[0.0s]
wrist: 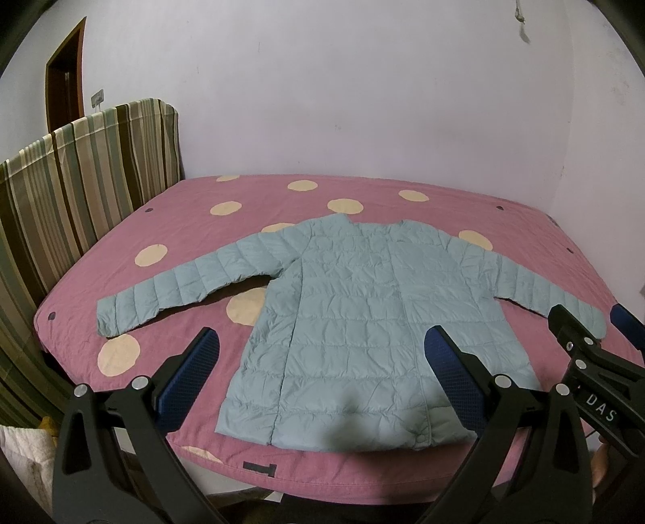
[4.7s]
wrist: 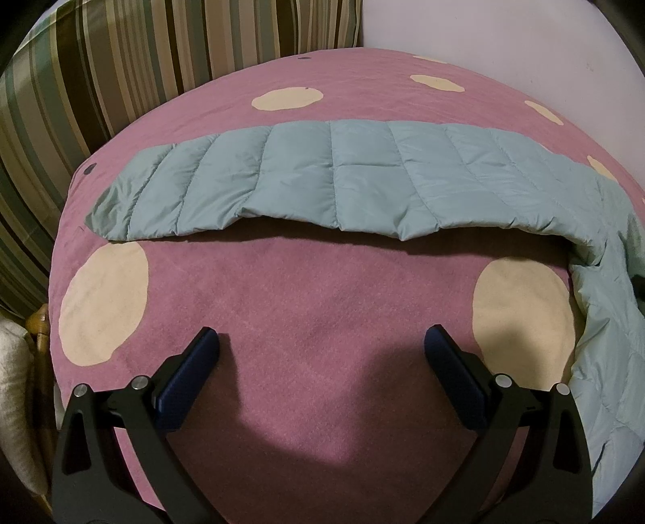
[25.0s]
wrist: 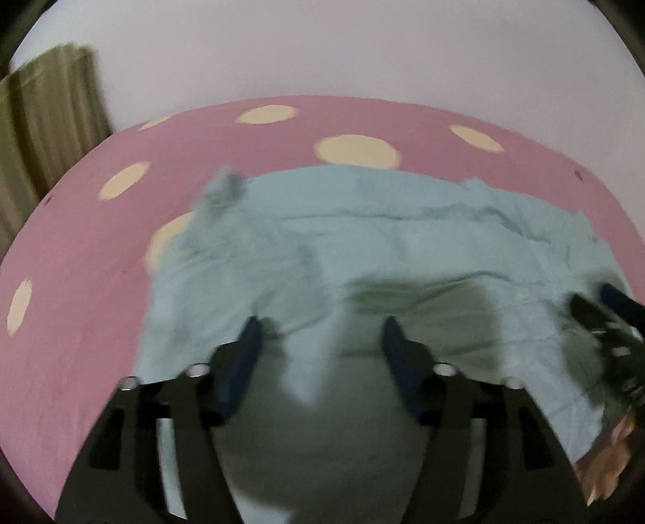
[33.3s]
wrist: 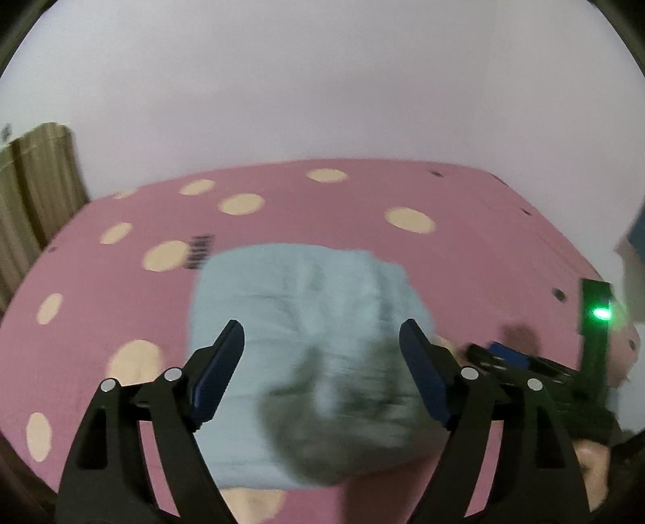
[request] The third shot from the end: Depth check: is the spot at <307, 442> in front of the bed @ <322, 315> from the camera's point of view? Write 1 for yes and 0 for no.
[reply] 1
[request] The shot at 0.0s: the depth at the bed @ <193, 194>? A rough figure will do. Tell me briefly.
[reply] It's 91 cm away.
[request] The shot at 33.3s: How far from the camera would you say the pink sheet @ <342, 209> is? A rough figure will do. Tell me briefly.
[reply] Looks like 56 cm.
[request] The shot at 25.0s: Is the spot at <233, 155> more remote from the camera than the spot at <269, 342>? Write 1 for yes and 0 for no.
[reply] 1
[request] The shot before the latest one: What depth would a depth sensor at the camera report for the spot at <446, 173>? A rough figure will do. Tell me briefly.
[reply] About 28 cm.
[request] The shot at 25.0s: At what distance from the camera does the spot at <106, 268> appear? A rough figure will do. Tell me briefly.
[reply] Depth: 19 cm.
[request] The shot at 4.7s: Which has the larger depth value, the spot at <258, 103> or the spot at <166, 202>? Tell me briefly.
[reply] The spot at <258, 103> is further away.
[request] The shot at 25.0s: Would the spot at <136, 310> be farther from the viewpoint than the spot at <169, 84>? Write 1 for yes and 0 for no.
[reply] 0
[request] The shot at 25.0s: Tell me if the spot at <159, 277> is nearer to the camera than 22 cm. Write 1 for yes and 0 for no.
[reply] 1
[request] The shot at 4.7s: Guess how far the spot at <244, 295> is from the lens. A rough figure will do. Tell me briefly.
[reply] Estimated at 13 cm.
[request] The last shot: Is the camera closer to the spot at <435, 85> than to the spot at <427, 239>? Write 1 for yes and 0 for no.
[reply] 0
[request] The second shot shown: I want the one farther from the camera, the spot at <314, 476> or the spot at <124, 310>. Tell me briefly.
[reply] The spot at <124, 310> lies farther out.
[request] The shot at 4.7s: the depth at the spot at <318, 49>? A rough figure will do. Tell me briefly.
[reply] About 60 cm from the camera.
